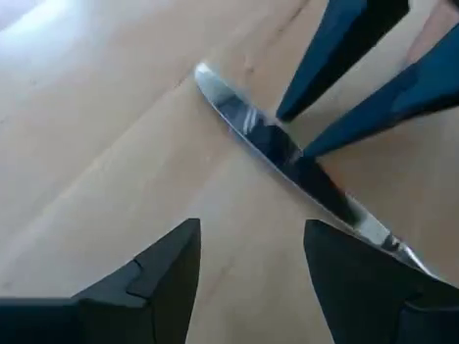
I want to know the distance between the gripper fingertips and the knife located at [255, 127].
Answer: Something like 6.5cm.
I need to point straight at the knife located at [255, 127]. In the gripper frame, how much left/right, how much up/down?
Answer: Shift 0.6cm to the right and 2.6cm up.
